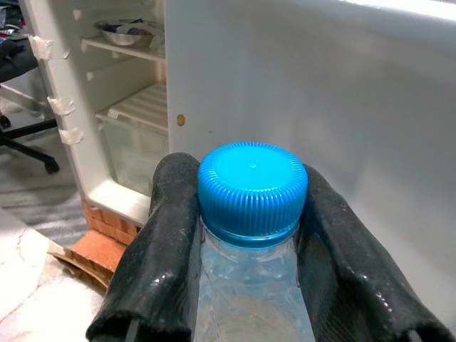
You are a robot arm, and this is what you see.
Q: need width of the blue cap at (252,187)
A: 2.6 centimetres
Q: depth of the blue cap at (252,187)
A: 6.6 centimetres
